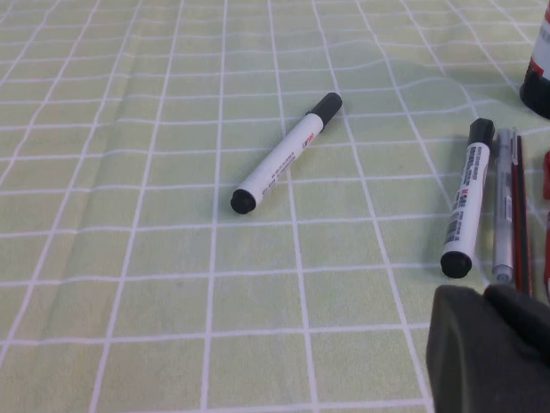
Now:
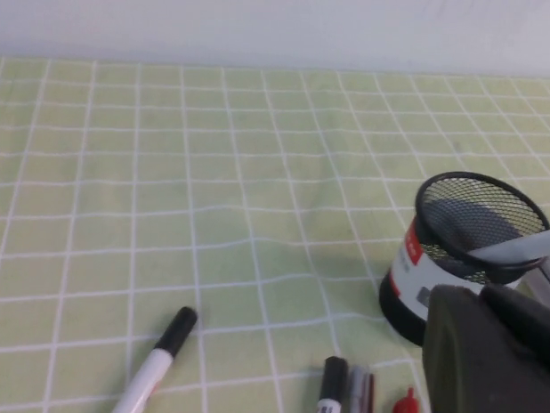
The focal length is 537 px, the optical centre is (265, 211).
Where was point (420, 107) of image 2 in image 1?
out of view
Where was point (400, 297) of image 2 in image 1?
[543, 75]
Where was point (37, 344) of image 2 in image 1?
[205, 122]
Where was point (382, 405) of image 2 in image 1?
[532, 158]
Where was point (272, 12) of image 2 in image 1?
out of view
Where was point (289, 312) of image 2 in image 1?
[429, 104]
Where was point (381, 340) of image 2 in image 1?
[525, 119]
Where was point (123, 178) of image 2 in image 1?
[262, 31]
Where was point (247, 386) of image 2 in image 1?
[394, 146]
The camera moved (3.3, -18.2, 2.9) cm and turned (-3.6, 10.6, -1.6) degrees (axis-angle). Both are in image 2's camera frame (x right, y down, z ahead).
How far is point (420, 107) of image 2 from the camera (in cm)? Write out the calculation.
In image 1: out of view, so can't triangulate
Estimated depth ≈ 63.9 cm
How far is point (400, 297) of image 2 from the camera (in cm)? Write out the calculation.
In image 1: (543, 75)
Lens distortion: small
Without the rotation = (543, 75) rotated by (3.6, -10.6, 1.6) degrees = (434, 56)
Parallax in y = 56 - 297 = -241 px
Pixels from centre = 56 - 211 = -155 px
Depth = (focal length × move down - pixels from centre × move ahead) / parallax = (537 × (-18.2) - (-155) × 2.9) / (-241) = (-9773.4 - (-449.5)) / (-241) = -9323.9 / (-241) = 38.7 cm
